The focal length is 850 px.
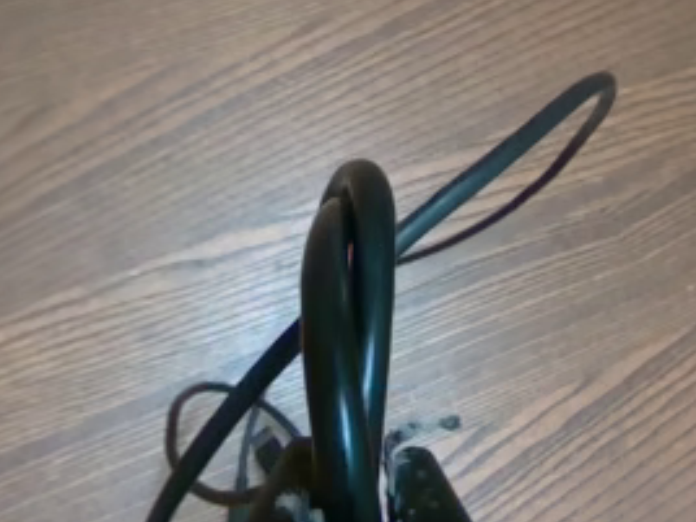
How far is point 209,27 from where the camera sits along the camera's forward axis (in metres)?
0.549

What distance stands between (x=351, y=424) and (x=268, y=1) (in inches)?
20.13

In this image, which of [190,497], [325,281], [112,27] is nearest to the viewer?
[325,281]

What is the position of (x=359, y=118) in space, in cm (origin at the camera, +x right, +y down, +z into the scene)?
(0.8, -9.3, 54.3)

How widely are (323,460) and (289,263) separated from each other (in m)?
0.428

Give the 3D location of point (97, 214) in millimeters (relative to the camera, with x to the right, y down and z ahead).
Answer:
(-149, -29, 508)

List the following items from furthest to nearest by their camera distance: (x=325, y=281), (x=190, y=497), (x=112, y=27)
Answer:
(x=112, y=27) → (x=190, y=497) → (x=325, y=281)

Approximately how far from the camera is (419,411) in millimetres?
497

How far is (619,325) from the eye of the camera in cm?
52.5

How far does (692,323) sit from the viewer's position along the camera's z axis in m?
0.531

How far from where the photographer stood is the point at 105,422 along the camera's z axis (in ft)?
1.567

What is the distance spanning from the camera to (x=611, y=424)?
0.508 m

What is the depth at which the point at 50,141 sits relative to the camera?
20.34 inches

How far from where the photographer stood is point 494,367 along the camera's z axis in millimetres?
509

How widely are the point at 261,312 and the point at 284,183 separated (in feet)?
0.271

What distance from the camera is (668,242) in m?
0.544

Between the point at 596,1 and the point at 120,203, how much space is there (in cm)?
35.8

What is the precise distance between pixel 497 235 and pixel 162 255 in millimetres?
206

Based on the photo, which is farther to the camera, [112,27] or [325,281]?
[112,27]

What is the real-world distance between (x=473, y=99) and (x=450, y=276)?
124 millimetres

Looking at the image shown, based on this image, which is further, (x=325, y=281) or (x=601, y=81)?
(x=601, y=81)

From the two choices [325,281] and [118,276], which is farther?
[118,276]

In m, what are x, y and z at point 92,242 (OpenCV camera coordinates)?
(-0.150, -0.011, 0.503)
